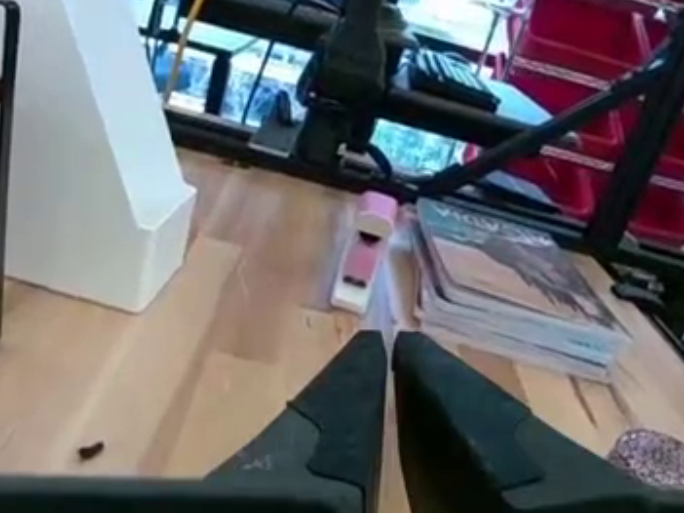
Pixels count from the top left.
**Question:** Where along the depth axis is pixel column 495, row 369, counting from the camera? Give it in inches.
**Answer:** 17.5 in

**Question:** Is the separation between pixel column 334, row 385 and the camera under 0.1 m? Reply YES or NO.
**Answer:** YES

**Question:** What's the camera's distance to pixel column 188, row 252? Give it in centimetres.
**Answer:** 46.4 cm

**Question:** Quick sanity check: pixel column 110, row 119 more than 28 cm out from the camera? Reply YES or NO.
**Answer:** YES

